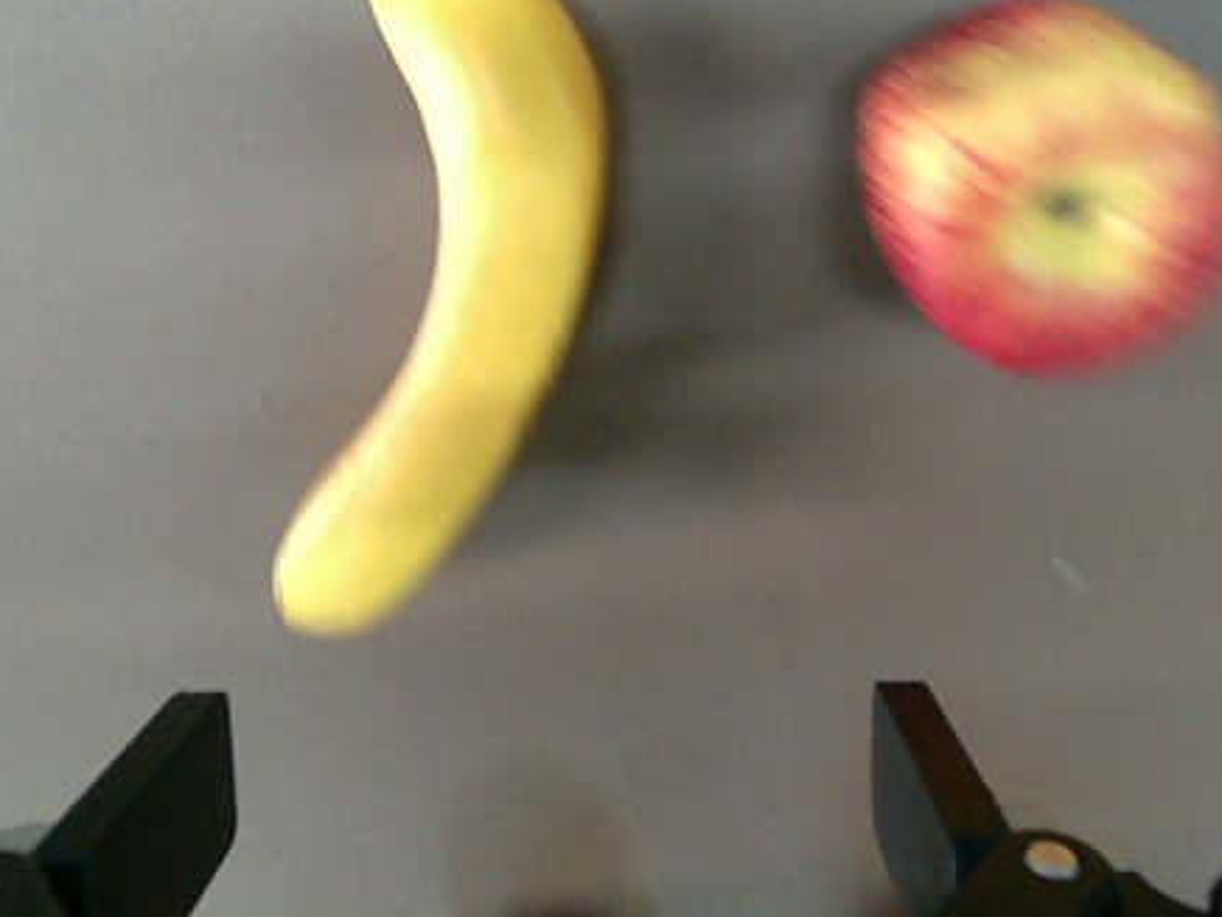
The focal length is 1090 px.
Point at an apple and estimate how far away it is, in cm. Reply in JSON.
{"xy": [1052, 169], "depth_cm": 19.7}
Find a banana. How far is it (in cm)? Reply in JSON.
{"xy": [480, 35], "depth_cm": 22.9}
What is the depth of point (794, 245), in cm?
26.3
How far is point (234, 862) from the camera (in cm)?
34.8
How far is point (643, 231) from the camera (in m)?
0.265
